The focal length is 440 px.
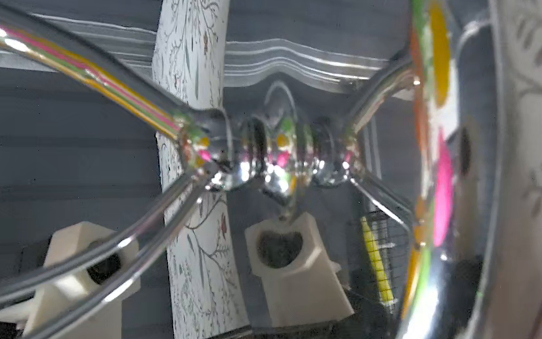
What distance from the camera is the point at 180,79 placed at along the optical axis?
0.425 meters

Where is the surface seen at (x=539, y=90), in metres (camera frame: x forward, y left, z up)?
(0.062, -0.041, 0.012)

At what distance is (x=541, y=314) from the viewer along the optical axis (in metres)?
0.063

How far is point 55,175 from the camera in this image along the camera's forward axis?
63.1 cm

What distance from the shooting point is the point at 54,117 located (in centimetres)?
64.8

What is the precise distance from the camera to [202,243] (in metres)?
0.370

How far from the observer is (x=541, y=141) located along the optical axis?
2.44 inches

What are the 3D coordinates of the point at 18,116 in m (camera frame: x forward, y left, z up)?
(0.638, 0.284, 0.053)

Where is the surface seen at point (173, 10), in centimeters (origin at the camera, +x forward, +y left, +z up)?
(44.2, 7.7, 12.7)

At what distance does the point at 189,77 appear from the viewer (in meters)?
0.381

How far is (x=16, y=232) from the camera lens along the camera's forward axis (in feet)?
1.987

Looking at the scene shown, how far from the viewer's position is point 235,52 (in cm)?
15.6
